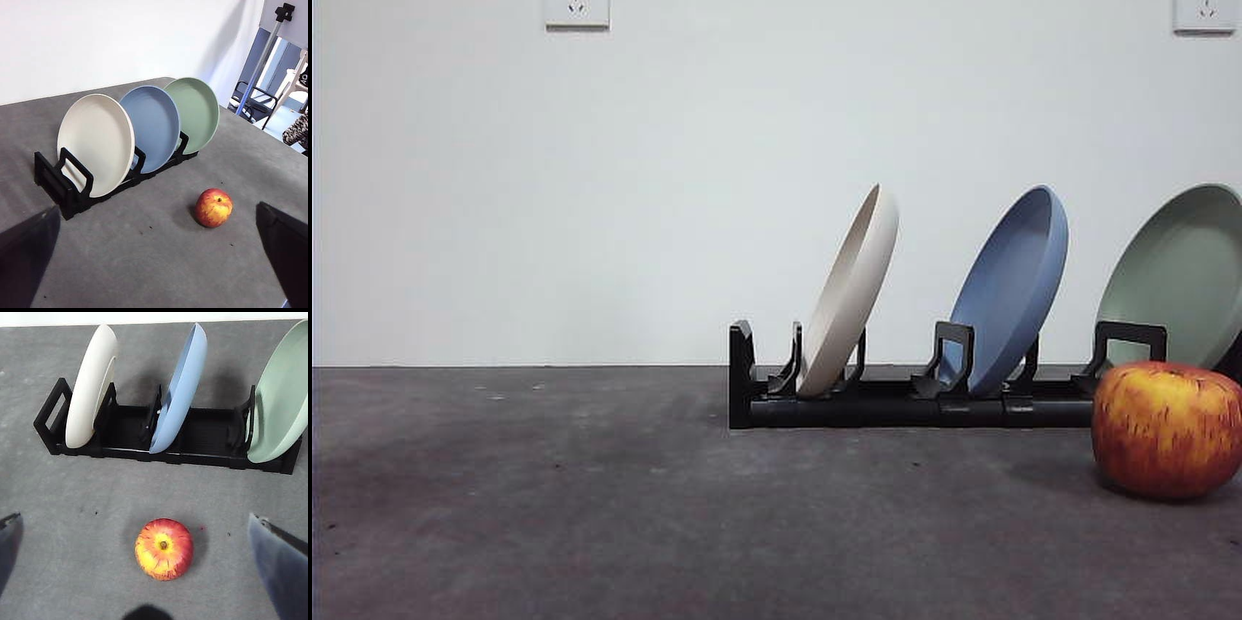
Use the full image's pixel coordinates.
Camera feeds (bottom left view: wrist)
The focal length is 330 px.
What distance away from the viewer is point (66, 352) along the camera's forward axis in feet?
2.493

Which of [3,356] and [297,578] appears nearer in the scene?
[297,578]

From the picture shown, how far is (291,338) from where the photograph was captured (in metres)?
0.472

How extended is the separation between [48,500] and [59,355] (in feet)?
1.309

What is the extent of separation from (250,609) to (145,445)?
276 mm

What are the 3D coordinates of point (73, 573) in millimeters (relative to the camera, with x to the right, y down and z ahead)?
(-109, 145, 443)

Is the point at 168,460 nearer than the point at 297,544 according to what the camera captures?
No

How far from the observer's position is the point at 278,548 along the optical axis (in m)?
0.113

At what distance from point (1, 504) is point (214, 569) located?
34.6cm

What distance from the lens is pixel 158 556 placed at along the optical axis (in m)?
0.381

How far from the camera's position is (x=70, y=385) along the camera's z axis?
2.249 ft

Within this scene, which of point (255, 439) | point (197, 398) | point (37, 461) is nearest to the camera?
point (255, 439)

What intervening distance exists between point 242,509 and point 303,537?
8.3 cm

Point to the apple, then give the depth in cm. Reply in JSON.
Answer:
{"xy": [163, 548], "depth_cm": 38.7}

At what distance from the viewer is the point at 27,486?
54.1 centimetres

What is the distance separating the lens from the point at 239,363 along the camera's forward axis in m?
0.655

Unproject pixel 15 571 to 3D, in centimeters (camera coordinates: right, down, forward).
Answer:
(-19.3, 14.6, 45.4)

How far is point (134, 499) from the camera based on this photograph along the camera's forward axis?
0.501 metres
